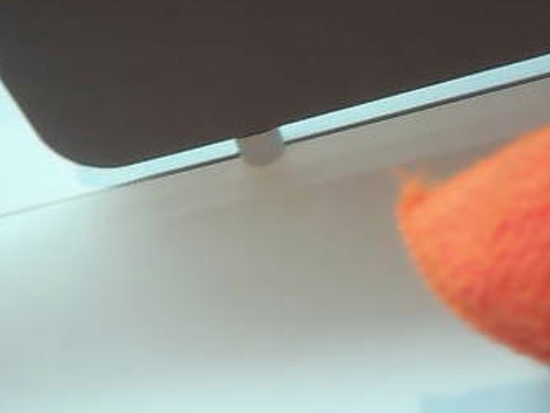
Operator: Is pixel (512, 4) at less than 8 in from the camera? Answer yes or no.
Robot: No
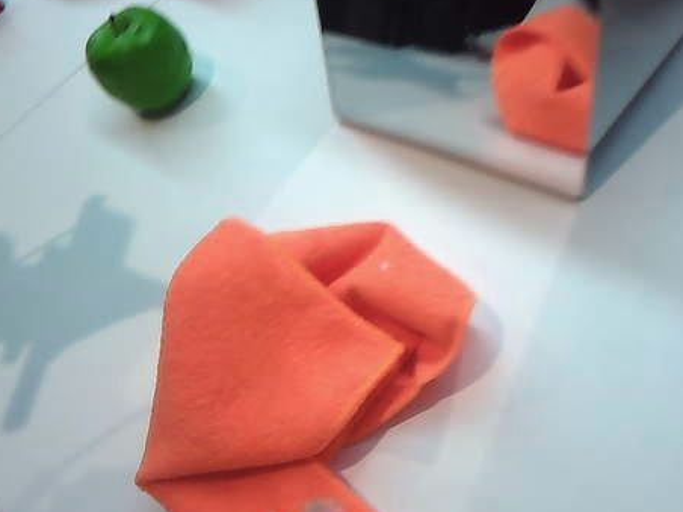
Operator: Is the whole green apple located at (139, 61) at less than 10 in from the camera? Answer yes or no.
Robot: No
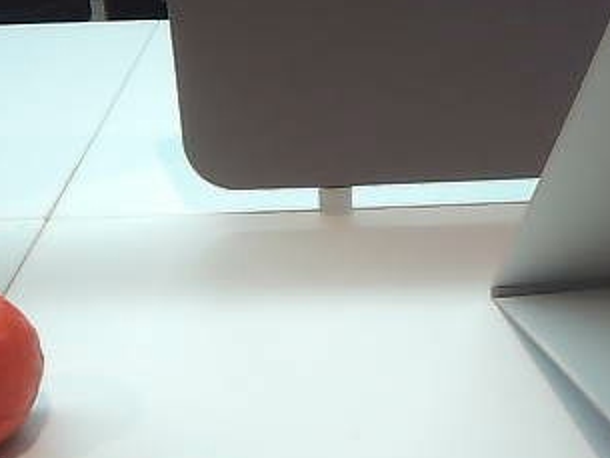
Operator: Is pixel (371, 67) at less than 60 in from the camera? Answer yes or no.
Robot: Yes
